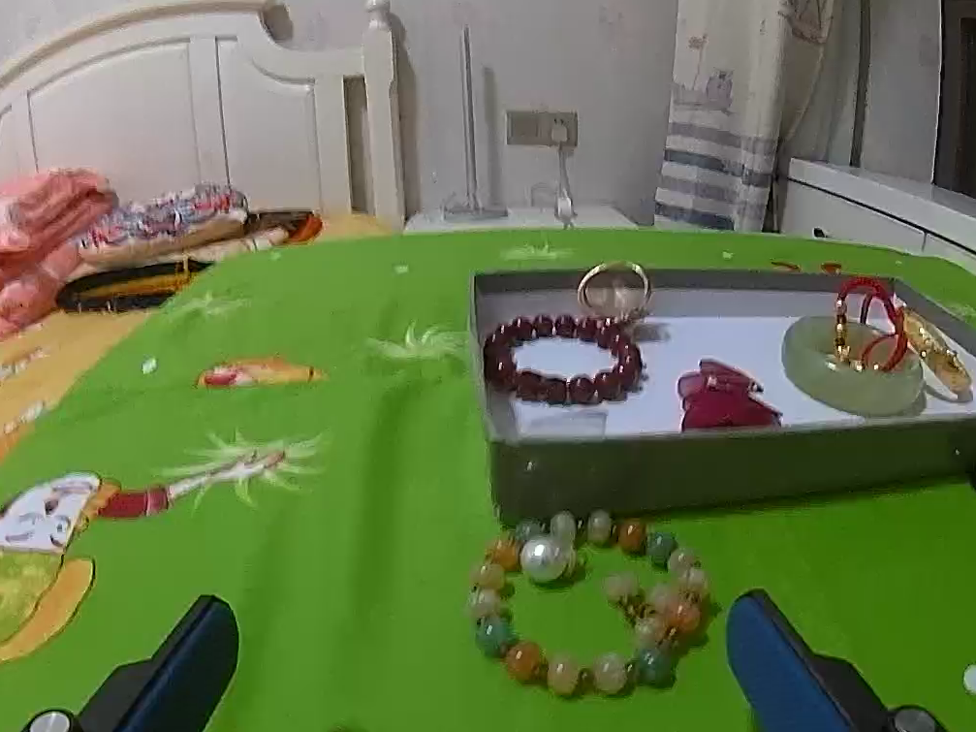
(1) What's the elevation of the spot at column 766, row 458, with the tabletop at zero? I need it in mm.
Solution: 22 millimetres.
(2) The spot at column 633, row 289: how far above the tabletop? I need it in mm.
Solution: 20 millimetres.
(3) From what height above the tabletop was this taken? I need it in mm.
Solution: 132 millimetres.
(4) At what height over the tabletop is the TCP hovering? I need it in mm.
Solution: 32 millimetres.
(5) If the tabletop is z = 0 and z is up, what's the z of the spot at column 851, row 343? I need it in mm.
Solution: 16 millimetres.
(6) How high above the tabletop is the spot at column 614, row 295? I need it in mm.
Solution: 19 millimetres.
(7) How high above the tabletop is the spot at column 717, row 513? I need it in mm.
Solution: 0 millimetres.
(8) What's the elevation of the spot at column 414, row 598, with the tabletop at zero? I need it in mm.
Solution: 0 millimetres.
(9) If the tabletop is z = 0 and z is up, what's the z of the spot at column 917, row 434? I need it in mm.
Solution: 26 millimetres.
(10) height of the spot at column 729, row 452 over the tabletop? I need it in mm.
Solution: 25 millimetres.
